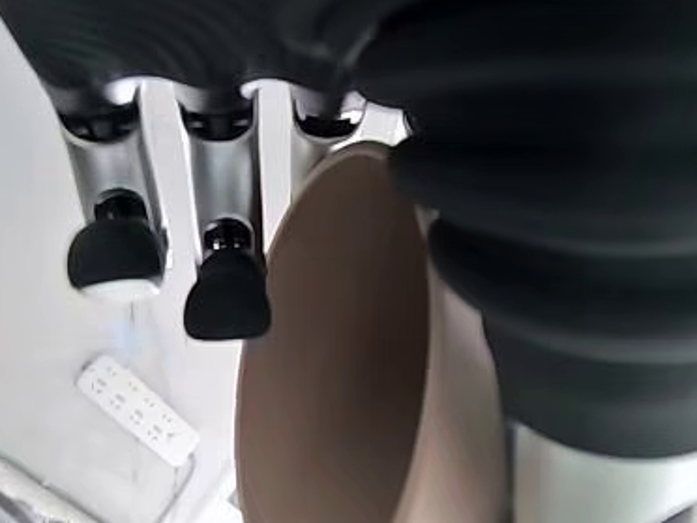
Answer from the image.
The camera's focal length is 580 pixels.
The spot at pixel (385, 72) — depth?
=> I'd estimate 2.6 in.
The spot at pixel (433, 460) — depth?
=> I'd estimate 3.3 in.
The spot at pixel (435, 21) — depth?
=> I'd estimate 2.4 in.
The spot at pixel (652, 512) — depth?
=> I'd estimate 2.9 in.
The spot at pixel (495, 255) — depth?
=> I'd estimate 2.6 in.
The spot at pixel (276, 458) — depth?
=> I'd estimate 6.2 in.
